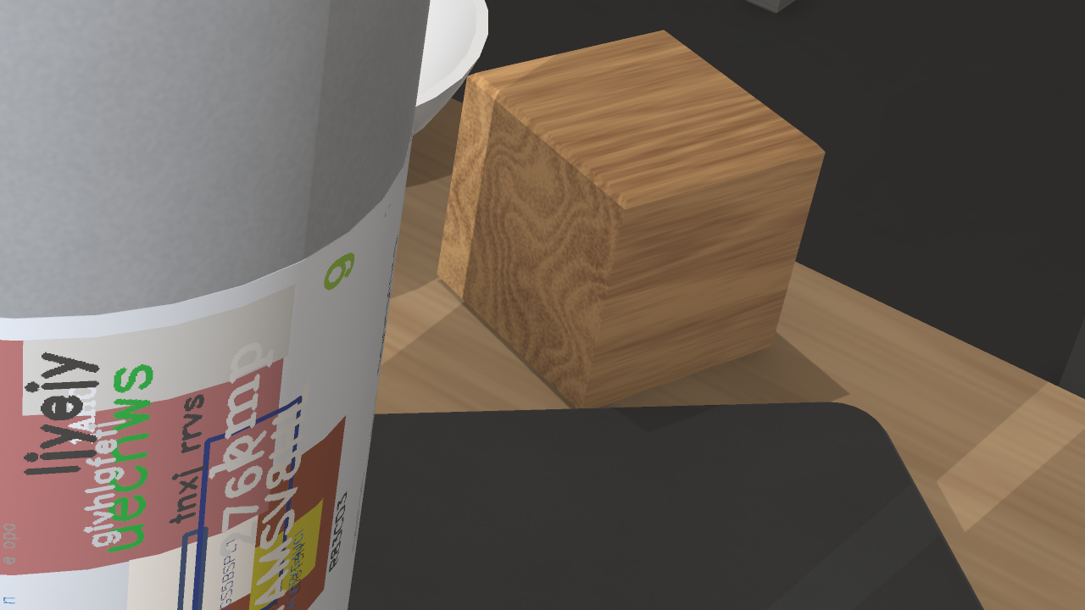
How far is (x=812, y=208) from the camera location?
228.8 cm

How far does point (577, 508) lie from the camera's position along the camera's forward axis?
1.341 feet

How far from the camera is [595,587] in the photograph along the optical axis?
391 mm

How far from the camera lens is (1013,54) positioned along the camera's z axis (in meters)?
2.676

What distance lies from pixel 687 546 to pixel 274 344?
20.5 centimetres

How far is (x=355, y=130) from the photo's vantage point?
207 mm

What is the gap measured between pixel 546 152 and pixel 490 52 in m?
2.053

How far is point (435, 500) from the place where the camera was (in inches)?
15.91

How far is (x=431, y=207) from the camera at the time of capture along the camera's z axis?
50.3cm

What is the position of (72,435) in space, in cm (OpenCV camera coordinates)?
(-4.7, 1.3, 20.5)

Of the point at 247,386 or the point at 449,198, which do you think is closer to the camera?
the point at 247,386

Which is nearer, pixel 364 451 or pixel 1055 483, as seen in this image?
pixel 364 451

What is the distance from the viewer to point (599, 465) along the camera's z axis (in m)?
0.421

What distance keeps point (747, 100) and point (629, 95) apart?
0.089 feet

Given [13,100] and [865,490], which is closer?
[13,100]

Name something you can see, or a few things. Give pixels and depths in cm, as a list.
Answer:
- cube [625,214]: 41.5 cm

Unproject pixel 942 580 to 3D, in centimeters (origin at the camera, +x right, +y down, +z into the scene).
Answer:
(8.0, 5.5, 40.8)

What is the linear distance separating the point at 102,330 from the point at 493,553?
204mm
